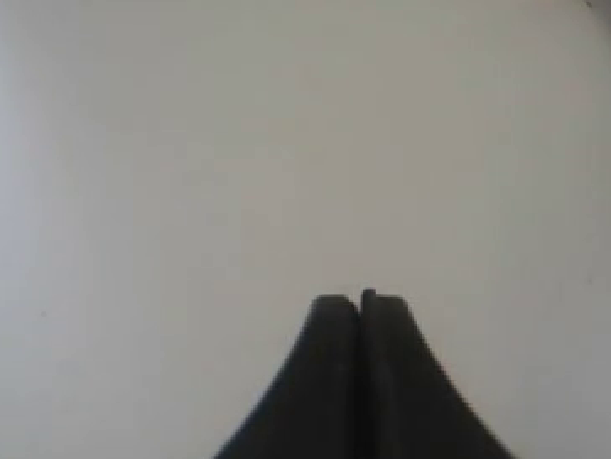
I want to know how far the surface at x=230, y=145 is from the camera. 33.7 cm
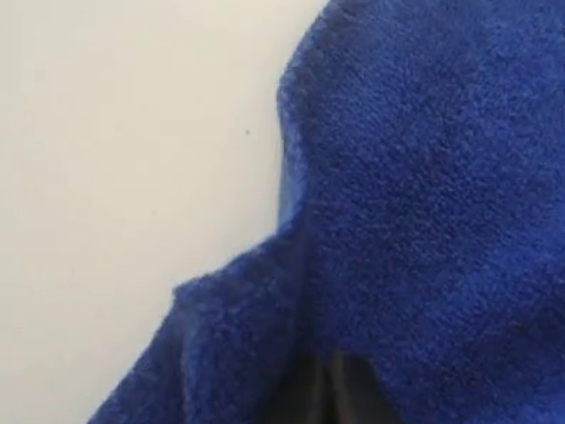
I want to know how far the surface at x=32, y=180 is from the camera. 13.5 cm
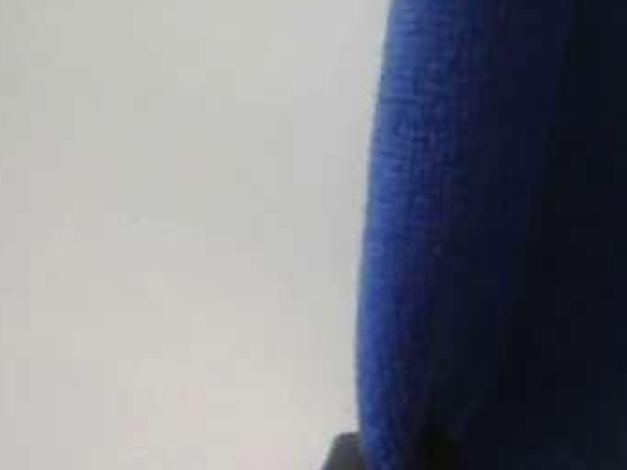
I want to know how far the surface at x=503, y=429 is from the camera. 15.1 cm
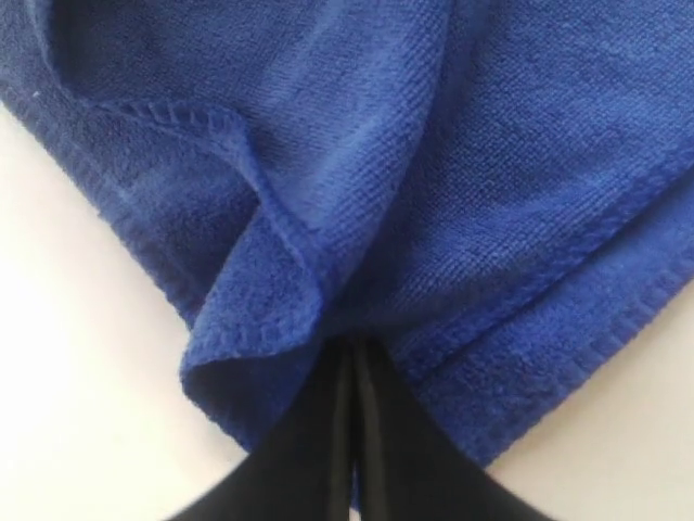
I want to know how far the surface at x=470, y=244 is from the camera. 11.7 cm
